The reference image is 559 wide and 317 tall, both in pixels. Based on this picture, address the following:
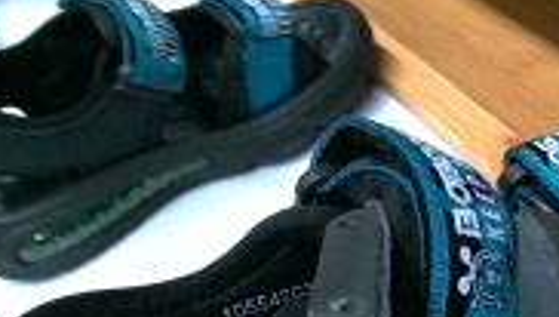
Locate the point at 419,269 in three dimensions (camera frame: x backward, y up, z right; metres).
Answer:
(-0.096, -0.016, 0.021)

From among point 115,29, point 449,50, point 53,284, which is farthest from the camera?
point 449,50

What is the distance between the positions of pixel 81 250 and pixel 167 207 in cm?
3.8

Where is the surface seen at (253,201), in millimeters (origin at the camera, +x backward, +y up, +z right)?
(-284, -18, -10)

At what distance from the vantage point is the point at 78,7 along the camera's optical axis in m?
0.274

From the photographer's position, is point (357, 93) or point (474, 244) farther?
point (357, 93)

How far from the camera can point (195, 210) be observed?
0.951 feet

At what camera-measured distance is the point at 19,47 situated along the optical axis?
0.943 feet

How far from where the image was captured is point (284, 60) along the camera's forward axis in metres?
0.278

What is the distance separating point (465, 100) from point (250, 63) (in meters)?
0.091

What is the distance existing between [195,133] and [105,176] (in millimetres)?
39

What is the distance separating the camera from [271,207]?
278 mm

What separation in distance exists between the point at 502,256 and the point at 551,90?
198 millimetres

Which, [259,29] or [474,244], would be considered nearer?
[474,244]

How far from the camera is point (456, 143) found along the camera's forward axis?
26.8 centimetres

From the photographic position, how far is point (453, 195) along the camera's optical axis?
0.344 feet

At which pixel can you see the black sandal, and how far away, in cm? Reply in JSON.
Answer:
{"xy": [459, 306], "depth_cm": 9.2}

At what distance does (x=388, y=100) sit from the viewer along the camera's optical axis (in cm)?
30.8
